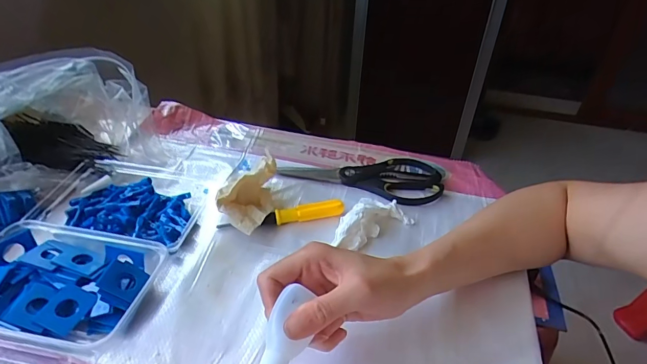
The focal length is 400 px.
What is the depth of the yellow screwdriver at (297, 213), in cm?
46.3
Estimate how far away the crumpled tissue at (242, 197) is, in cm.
46.3
